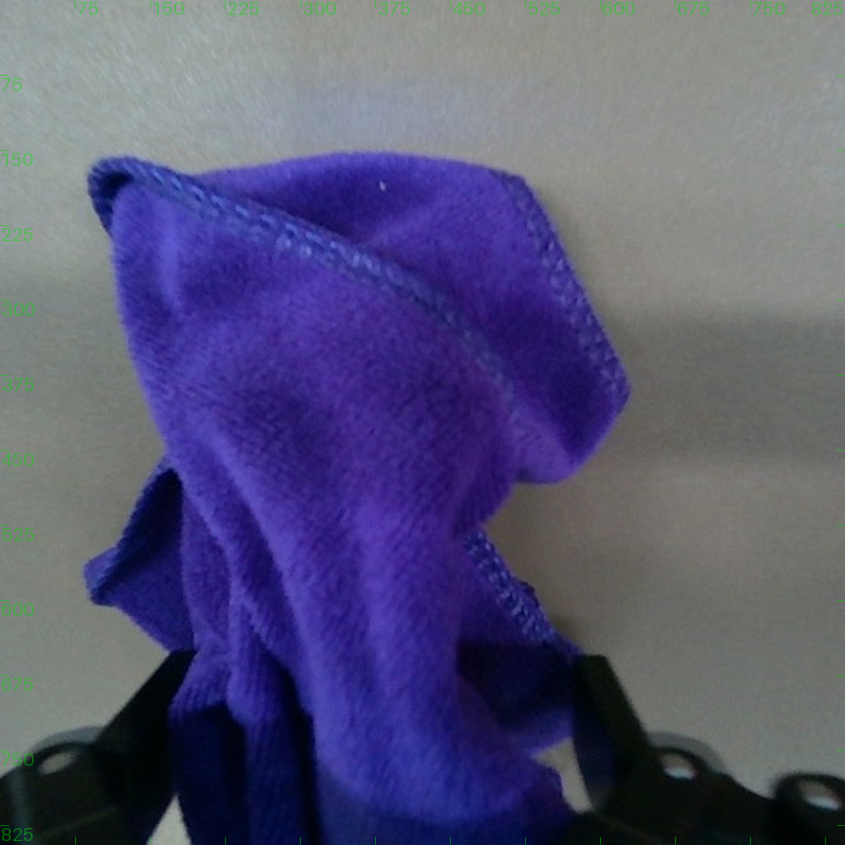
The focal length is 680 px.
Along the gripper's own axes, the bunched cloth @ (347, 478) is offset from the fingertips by 0.3 centimeters left, 6.0 centimeters up and 6.1 centimeters back.
